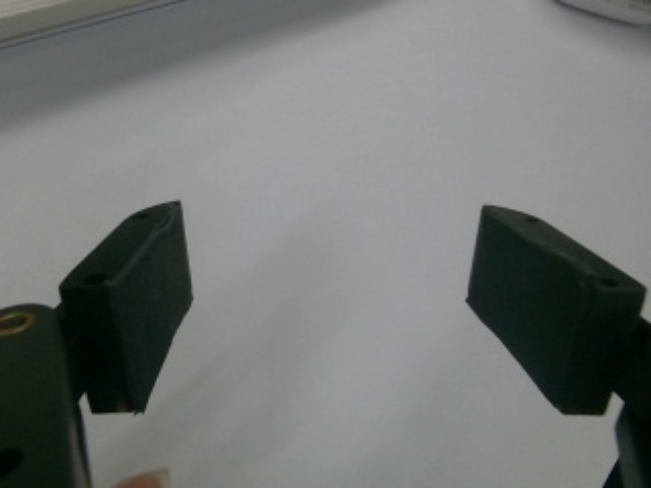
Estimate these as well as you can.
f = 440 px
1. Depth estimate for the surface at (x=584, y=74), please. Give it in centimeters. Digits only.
31.9
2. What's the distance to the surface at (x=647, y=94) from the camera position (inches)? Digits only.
12.9
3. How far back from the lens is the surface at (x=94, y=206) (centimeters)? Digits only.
16.5
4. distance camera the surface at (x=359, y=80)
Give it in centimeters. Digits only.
24.8
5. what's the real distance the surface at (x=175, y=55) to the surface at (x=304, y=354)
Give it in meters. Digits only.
0.161
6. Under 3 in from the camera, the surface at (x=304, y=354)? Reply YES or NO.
NO.
